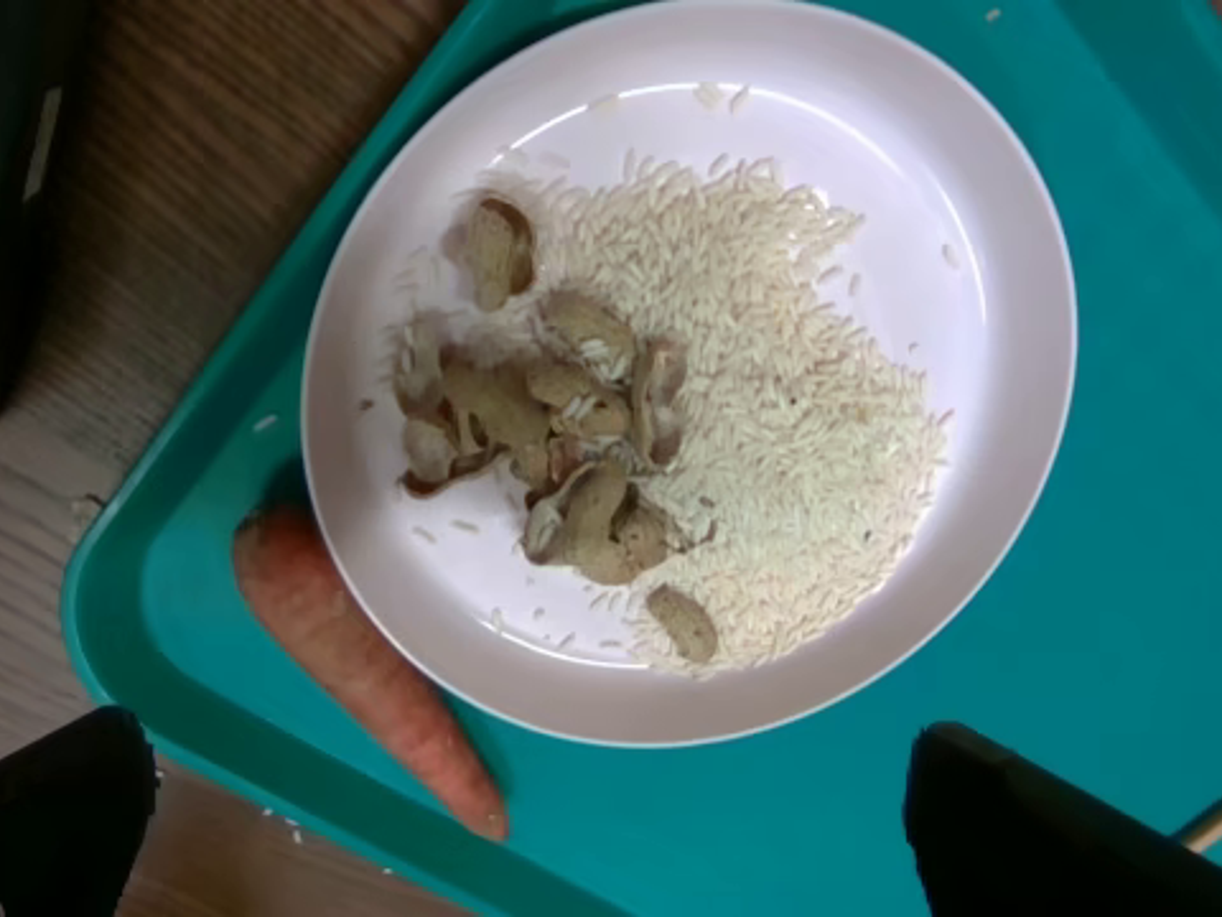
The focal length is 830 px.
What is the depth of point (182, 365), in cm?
20.3
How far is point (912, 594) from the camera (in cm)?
23.1
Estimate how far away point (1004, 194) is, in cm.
18.7
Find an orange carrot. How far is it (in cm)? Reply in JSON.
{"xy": [288, 582], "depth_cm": 19.5}
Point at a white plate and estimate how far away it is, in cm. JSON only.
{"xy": [882, 131], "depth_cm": 18.7}
